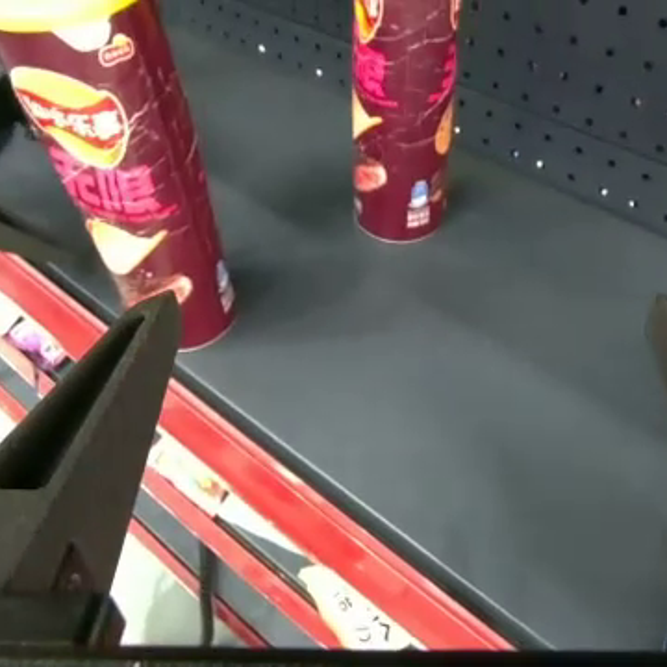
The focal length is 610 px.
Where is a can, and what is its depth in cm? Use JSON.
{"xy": [80, 47], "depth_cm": 21.5}
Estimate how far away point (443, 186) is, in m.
0.398
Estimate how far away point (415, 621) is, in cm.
29.0
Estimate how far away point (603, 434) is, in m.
0.323
